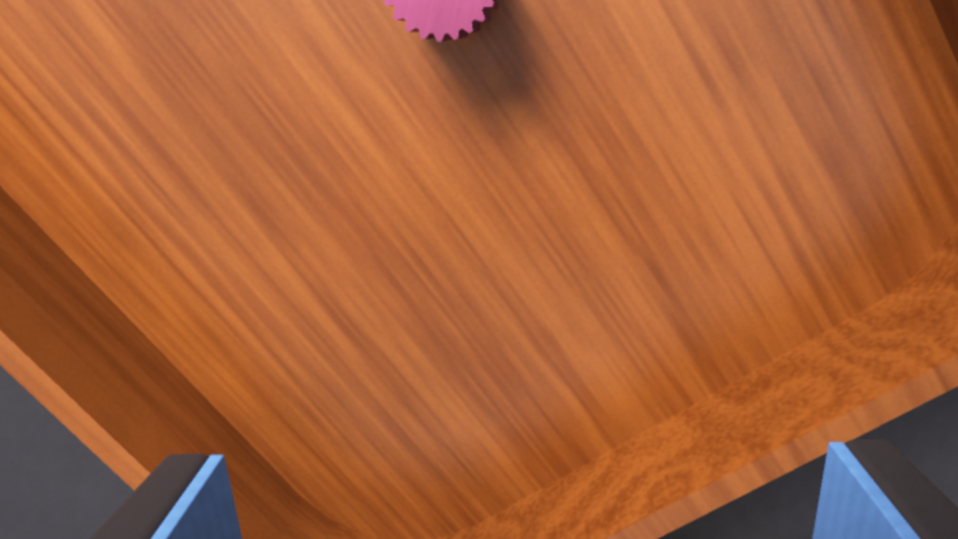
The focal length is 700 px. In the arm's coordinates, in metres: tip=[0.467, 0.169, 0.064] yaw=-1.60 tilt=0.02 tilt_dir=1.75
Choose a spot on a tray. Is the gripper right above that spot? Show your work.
Tray: at (496, 254)
Spot straight below the gripper: (528, 295)
Gap right in the image ≈ -0.007 m
Gap up in the image ≈ 0.011 m
Image right, in the arm's axes = (cos(yaw), sin(yaw)) = (cos(-1.60), sin(-1.60)) = (-0.029, -1.000)
Image up, in the arm's axes = (-sin(yaw), cos(yaw)) = (1.000, -0.029)
Move = gap right × image right + gap up × image up = -0.007 × (-0.029, -1.000) + 0.011 × (1.000, -0.029) = (0.011, 0.007) m
Target = tip + move = (0.467, 0.169) + (0.011, 0.007) = (0.478, 0.176) m
Distance to move = √(0.011² + 0.007²) = 0.013 m
Lined up (within 0.02 m)? 0.013 < 0.02, so yes
